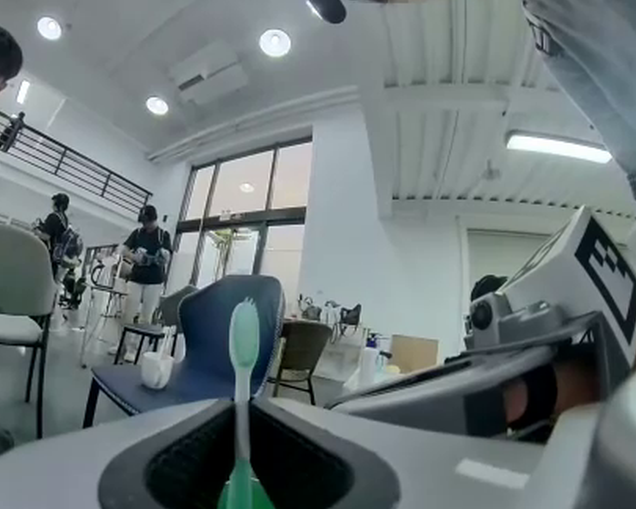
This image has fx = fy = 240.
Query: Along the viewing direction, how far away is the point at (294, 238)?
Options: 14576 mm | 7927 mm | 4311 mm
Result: 4311 mm
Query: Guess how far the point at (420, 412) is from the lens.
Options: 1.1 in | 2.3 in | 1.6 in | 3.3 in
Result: 3.3 in
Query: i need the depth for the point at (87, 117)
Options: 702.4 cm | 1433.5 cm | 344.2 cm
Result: 344.2 cm
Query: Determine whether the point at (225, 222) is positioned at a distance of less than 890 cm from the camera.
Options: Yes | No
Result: Yes
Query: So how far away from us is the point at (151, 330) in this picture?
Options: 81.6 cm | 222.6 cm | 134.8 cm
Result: 134.8 cm
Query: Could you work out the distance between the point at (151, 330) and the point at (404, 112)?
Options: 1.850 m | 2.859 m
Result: 2.859 m
